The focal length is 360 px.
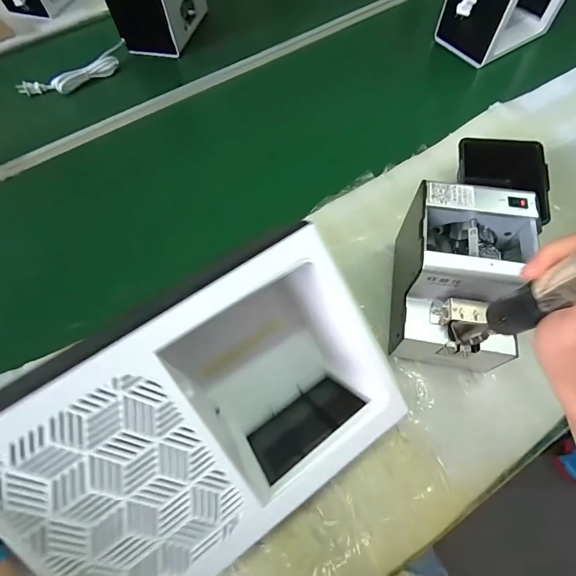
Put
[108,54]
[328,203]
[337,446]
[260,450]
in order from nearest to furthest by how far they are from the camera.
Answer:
[337,446]
[260,450]
[328,203]
[108,54]

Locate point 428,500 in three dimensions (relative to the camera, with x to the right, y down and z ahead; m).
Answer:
(0.158, 0.239, 0.406)

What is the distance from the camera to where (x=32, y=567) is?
241mm

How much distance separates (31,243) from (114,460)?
772mm

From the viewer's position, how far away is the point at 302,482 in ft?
1.023

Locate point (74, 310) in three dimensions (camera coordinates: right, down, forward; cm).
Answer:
(-53.8, 5.8, 90.4)

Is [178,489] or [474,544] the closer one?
[178,489]

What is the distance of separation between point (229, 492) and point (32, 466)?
0.456 ft

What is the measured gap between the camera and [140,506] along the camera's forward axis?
26.4 cm

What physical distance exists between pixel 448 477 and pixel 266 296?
0.299m

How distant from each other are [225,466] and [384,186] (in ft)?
1.589

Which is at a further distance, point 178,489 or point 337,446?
point 337,446

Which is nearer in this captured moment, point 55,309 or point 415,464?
point 415,464

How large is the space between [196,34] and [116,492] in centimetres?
104.3

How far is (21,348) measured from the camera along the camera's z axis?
2.472 ft

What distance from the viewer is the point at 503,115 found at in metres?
0.665

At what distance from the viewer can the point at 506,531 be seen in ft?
2.108

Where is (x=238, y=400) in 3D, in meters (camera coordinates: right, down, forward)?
(-0.057, 0.130, 0.416)

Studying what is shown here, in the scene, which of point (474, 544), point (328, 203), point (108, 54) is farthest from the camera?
point (108, 54)

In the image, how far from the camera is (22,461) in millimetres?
236

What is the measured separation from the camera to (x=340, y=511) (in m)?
0.406

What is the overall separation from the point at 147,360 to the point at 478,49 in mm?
886

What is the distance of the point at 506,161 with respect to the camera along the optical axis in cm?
58.5
